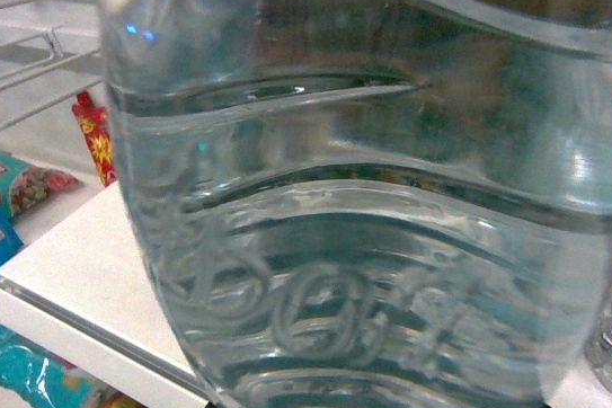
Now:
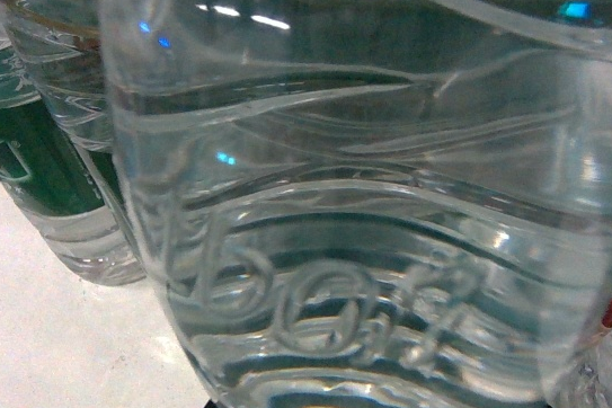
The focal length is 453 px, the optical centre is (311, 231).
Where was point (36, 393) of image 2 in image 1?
[164, 327]
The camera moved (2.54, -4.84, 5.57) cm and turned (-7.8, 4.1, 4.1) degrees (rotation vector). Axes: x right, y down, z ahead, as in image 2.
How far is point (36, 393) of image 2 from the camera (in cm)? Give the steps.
Match in image 1: (164, 327)
Lens distortion: small
Corrected for the turn = (164, 327) rotated by (7.8, -4.1, -4.1) degrees = (136, 277)
Disparity in y = 277 - 393 = -116 px
Pixels from centre = 277 - 231 = 46 px
Depth = (focal length * move down - pixels from centre * move ahead) / disparity = (453 * (-4.84) - 46 * 5.57) / (-116) = (-2192.52 - 256.22) / (-116) = -2448.74 / (-116) = 21.1 cm
